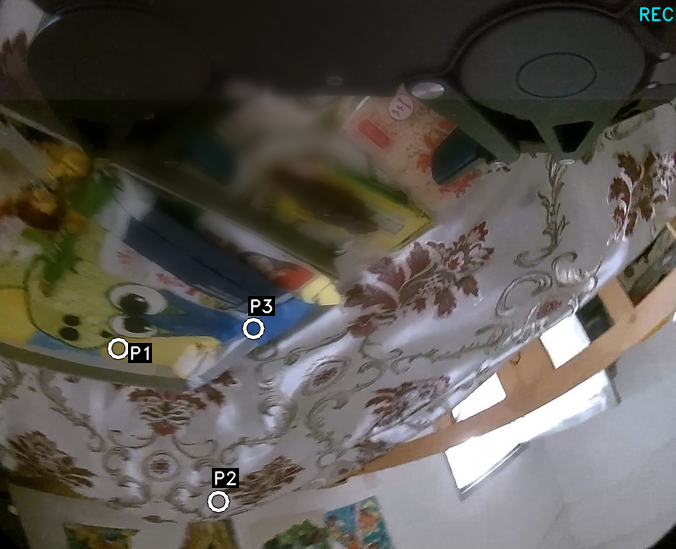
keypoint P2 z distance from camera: 0.43 m
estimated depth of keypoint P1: 0.27 m
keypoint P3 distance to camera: 0.30 m
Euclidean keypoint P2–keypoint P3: 0.43 m
